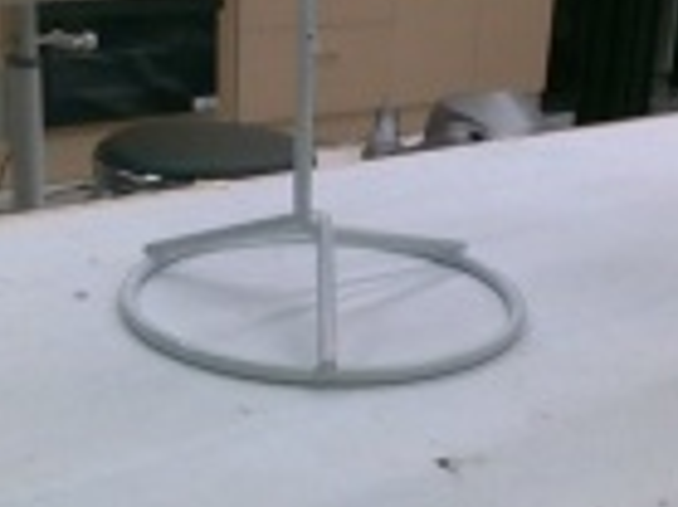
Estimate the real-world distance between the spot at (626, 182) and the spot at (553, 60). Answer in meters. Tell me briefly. Roughly 3.47 m in a straight line.
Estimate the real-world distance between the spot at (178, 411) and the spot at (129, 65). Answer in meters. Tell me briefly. Roughly 2.80 m in a straight line.
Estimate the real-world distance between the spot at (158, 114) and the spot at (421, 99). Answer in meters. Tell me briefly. Roughly 0.92 m in a straight line.
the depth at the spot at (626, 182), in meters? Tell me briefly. 0.54 m, roughly.
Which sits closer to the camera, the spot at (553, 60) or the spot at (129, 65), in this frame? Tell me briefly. The spot at (129, 65) is closer to the camera.
